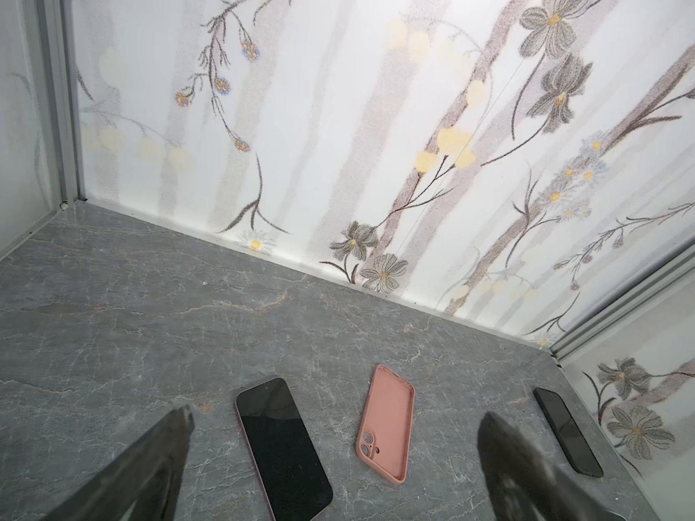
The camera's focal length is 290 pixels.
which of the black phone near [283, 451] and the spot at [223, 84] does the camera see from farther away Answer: spot at [223, 84]
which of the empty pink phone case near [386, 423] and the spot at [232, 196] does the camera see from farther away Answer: spot at [232, 196]
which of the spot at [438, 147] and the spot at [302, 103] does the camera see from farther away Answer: spot at [438, 147]
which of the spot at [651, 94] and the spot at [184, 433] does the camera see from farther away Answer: spot at [651, 94]
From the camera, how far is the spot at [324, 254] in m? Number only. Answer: 0.621
